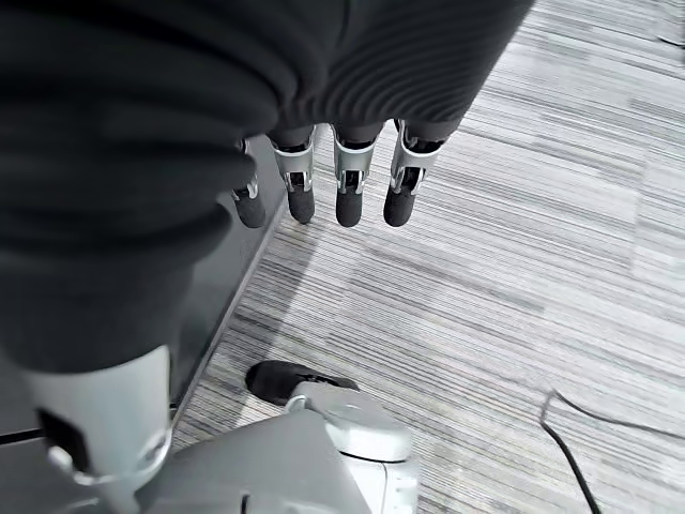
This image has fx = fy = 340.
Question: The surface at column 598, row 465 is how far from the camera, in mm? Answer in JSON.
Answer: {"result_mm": 498}

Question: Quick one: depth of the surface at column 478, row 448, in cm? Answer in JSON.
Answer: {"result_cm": 50.9}

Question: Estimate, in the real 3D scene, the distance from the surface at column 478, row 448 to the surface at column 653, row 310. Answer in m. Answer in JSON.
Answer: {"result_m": 0.377}

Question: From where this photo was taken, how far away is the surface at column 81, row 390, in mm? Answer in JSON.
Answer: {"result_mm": 63}

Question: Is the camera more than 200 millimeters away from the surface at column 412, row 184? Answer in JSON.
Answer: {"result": false}

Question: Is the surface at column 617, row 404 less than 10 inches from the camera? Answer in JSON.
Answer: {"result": false}

